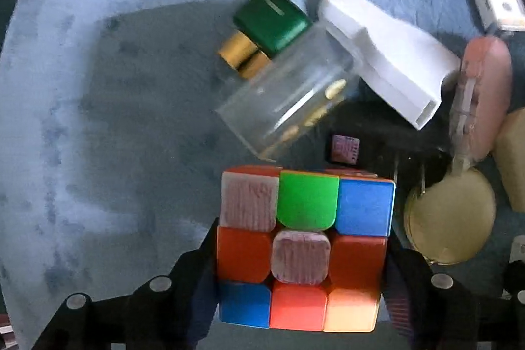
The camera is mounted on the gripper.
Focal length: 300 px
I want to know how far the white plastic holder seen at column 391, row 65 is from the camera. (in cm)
12.3cm
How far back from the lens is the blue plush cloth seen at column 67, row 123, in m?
0.165m
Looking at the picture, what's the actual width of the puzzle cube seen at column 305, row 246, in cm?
1.8cm
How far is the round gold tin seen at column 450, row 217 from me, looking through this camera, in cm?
13.5cm
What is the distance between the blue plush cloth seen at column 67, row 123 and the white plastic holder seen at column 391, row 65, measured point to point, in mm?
206mm
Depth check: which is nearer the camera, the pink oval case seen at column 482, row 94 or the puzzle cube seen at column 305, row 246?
the puzzle cube
